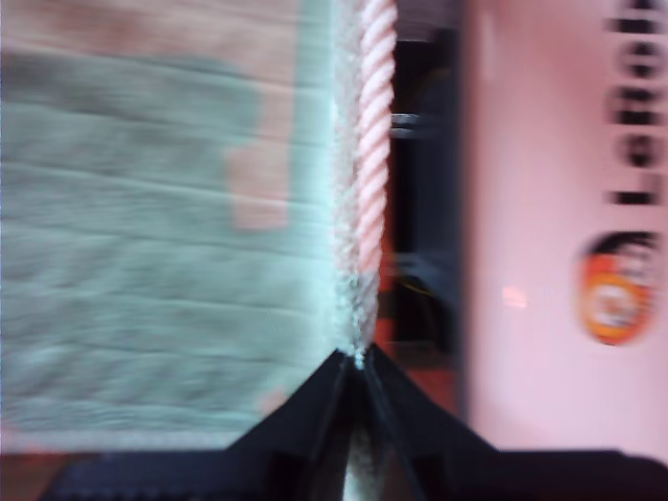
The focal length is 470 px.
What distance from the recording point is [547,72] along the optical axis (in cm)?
18.9

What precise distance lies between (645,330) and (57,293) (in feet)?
0.77

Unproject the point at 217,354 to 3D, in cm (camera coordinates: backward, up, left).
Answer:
(-17.7, -3.7, 4.6)

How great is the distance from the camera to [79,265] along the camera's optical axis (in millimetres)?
166

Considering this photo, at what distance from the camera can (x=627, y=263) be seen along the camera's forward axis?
0.20 metres

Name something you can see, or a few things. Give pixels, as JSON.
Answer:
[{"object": "corded hem", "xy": [375, 137]}]

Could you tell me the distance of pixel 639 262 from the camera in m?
0.20

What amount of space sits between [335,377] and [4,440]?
0.452 ft

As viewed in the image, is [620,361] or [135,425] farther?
[620,361]

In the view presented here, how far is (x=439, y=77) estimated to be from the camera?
18.7 centimetres

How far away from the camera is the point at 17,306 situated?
0.16 meters

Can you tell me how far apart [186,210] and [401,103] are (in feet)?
0.30

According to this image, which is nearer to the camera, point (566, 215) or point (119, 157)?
point (119, 157)

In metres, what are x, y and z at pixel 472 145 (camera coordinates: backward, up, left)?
(-0.191, 0.045, -0.053)

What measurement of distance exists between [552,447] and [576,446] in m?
0.01

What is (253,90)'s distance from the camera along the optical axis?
17.2cm

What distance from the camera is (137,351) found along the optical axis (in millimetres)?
173
